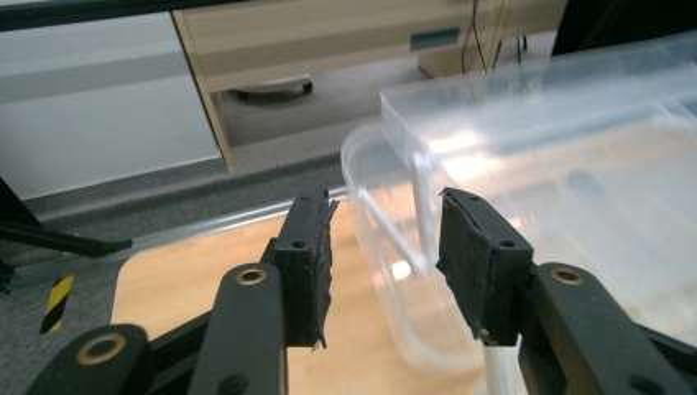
Checking the spot at (x=462, y=369) against the spot at (x=50, y=278), the one with less depth is the spot at (x=462, y=369).
The wooden cabinet @ (x=329, y=40) is at a depth of 4 ft.
The camera's distance to the spot at (x=43, y=356) comes out to 3 ft.
